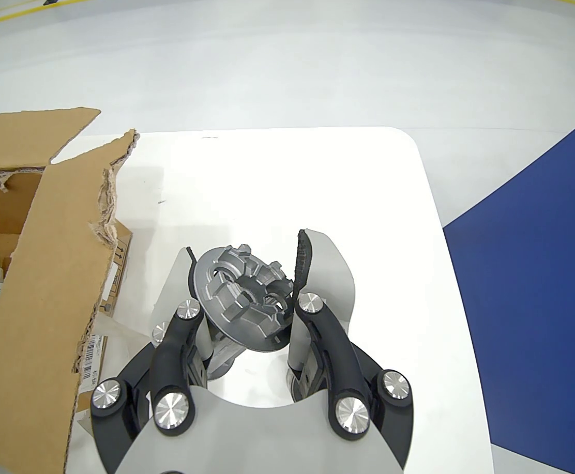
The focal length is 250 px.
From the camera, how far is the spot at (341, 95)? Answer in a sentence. The depth is 57.1 inches.
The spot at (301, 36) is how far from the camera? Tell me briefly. About 65.2 inches.
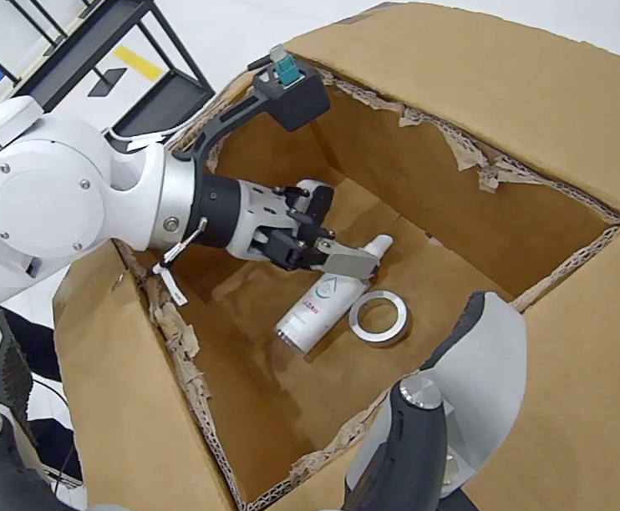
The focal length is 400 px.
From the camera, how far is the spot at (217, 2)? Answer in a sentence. The depth is 96.9 inches.
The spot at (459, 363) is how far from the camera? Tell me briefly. About 3.5 inches.
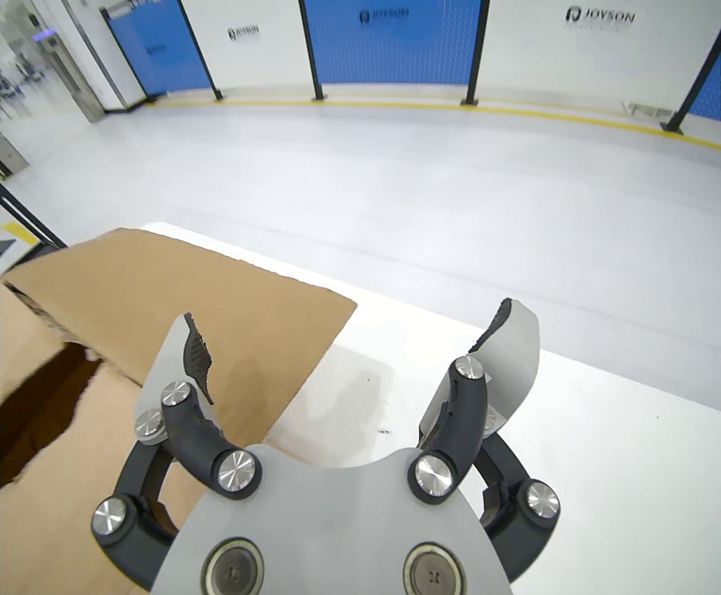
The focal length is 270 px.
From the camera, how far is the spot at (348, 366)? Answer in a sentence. The depth is 11.9 inches.
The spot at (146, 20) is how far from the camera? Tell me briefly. About 106.1 inches.
